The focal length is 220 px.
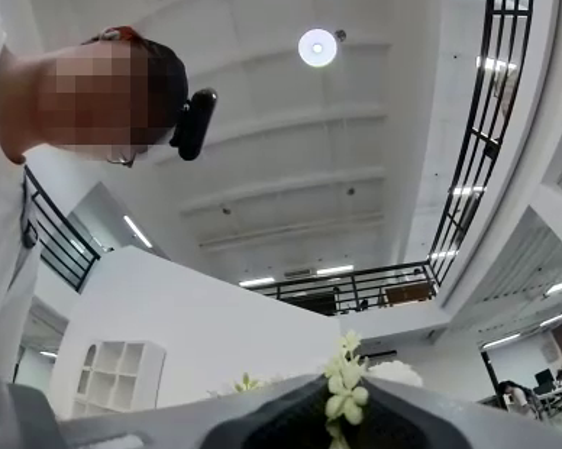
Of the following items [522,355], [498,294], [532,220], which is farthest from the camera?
[522,355]

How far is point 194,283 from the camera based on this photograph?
2509mm

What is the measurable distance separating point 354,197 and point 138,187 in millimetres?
5432

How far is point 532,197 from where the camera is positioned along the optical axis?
1.07 metres

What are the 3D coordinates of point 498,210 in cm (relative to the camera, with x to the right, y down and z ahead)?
(205.6, -24.7, 149.6)

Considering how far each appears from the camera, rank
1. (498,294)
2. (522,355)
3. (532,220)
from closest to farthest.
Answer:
(532,220)
(498,294)
(522,355)

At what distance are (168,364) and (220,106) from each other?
4837 mm

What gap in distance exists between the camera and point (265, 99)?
464.2cm

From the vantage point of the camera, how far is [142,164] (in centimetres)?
528.7

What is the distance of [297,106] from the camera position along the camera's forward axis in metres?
4.69

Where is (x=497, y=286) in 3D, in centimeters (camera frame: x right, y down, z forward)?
(326.3, 80.9, 222.6)

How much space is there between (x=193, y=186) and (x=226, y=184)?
91.7 cm

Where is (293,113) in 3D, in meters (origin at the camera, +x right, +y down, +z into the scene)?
(0.192, -2.443, 4.792)

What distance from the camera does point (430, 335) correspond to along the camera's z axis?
339.3cm

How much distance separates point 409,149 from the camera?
396.7 centimetres

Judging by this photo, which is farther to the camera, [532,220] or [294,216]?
[294,216]

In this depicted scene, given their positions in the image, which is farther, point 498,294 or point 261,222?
point 261,222

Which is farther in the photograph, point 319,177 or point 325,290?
point 319,177

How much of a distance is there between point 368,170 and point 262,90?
3069 millimetres

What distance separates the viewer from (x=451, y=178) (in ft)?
16.24

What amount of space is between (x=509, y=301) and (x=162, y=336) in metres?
5.34

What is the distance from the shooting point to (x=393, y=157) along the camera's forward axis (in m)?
4.70

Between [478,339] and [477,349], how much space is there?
33.88 inches
